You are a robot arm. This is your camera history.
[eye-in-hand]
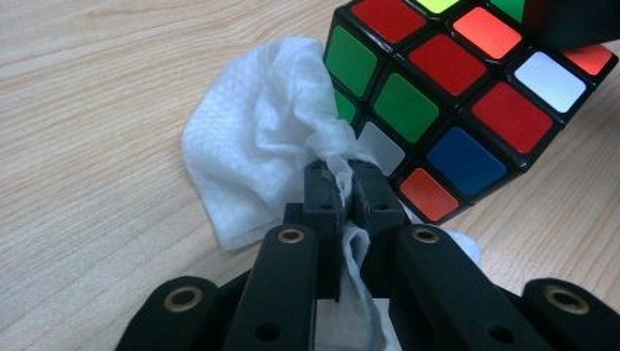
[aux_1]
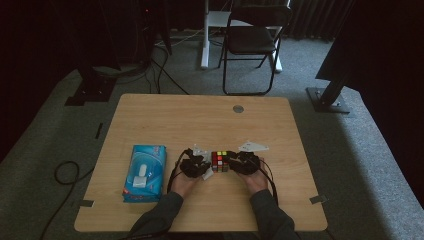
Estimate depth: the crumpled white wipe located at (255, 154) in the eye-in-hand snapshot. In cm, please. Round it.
10 centimeters
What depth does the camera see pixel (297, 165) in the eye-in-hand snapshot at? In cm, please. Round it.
9 centimeters
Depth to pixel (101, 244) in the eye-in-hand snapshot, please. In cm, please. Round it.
10 centimeters
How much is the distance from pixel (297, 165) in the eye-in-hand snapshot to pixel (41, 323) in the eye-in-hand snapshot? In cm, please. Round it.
8 centimeters
